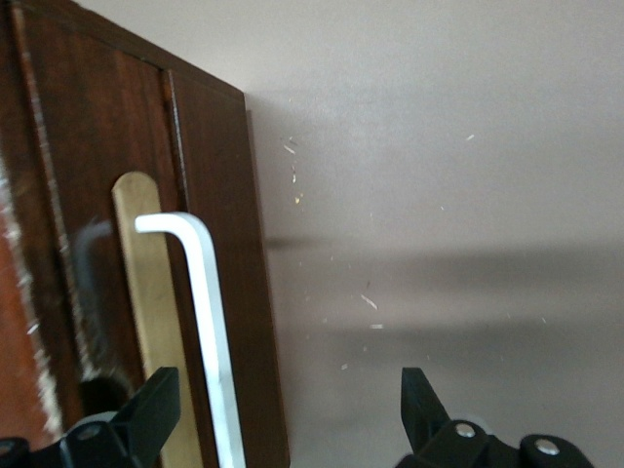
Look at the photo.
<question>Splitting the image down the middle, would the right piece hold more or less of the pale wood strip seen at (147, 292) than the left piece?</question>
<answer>less</answer>
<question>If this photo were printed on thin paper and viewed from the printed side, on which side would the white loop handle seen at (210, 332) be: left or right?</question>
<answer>left</answer>
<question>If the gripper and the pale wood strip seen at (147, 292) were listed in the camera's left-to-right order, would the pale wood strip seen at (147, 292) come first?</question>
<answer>yes</answer>
